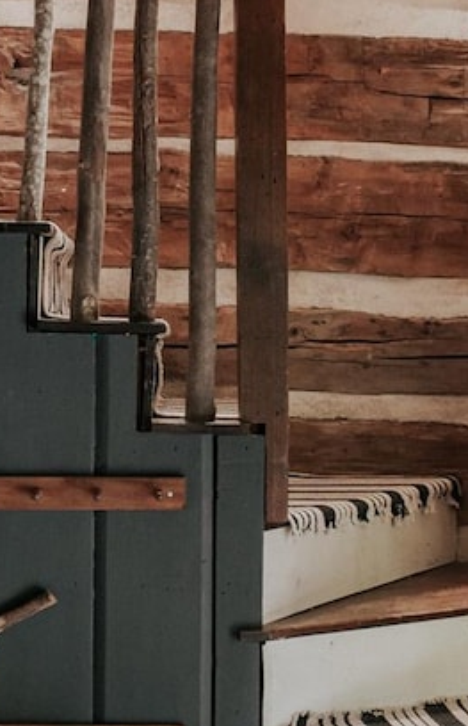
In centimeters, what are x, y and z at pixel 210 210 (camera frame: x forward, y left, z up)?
(309, 5, 31)

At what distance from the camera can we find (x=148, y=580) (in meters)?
3.09

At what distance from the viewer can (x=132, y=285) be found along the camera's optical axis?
10.1ft

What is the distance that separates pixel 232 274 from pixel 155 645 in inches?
51.1

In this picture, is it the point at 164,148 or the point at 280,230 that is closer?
the point at 280,230

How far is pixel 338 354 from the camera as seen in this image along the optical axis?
13.6 ft

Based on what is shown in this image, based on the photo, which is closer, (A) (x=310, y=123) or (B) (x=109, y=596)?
(B) (x=109, y=596)

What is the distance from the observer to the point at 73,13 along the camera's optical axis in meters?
4.05

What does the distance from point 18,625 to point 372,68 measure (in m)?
1.86

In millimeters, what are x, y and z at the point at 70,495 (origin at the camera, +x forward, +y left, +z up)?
(3053, 327, -264)

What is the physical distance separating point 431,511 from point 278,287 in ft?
3.34

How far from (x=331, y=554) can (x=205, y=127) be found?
3.18ft

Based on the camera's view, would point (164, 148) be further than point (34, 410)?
Yes

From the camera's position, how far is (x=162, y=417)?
3.16 metres

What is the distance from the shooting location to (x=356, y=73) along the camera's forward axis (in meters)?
4.11

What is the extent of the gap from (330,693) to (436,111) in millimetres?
1720

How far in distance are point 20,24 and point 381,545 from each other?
5.50 ft

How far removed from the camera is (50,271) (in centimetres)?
331

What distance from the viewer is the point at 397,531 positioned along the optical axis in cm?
367

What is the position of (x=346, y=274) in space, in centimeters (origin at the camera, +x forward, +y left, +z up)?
(412, -30, 24)

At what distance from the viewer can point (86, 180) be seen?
3.06 metres
